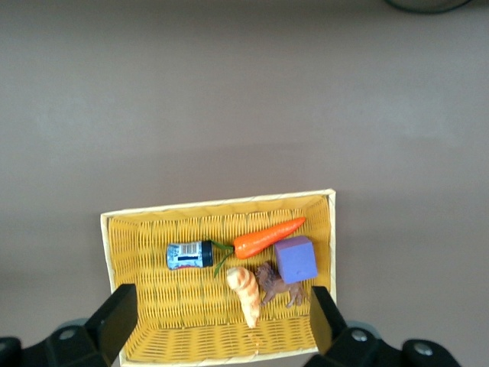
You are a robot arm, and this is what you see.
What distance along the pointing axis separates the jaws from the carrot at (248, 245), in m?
About 0.351 metres along the axis.
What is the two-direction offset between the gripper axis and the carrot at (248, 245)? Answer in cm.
It's 1.8 centimetres right and 8.8 centimetres down.
